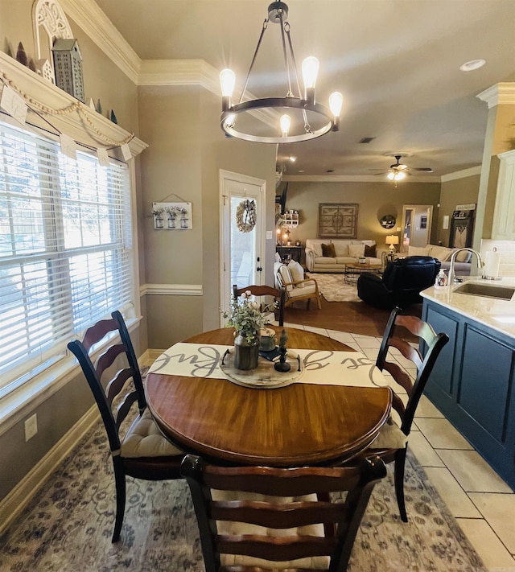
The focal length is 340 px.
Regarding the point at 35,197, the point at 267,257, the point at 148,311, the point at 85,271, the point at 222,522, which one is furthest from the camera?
the point at 267,257

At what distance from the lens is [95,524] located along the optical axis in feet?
5.34

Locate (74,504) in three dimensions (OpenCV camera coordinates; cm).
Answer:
(-95, 113, 174)

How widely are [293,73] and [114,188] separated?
1971 mm

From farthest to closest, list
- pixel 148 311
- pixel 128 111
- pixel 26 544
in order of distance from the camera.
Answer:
pixel 148 311 > pixel 128 111 > pixel 26 544

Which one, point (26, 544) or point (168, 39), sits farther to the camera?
point (168, 39)

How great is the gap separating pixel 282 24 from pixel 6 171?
159 centimetres

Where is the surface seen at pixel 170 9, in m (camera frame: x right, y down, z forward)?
(-0.58, -1.84, 2.24)

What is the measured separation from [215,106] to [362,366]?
2841 mm

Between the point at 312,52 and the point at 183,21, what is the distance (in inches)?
40.7

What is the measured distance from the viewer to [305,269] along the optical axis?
10.2 meters

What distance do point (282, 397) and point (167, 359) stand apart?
698mm

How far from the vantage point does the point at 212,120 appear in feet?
10.7

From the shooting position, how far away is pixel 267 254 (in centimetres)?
474

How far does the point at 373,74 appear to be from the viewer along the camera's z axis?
10.3 feet

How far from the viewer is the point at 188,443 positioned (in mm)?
1154

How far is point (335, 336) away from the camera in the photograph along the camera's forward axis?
4410 mm

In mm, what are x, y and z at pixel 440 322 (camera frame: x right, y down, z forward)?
(1437, 284, 2637)

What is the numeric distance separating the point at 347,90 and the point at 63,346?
3.51 metres

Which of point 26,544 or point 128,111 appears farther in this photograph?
point 128,111

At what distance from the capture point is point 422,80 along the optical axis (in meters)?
3.26

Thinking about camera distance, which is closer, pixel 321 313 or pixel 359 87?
pixel 359 87

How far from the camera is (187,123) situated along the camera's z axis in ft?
10.2
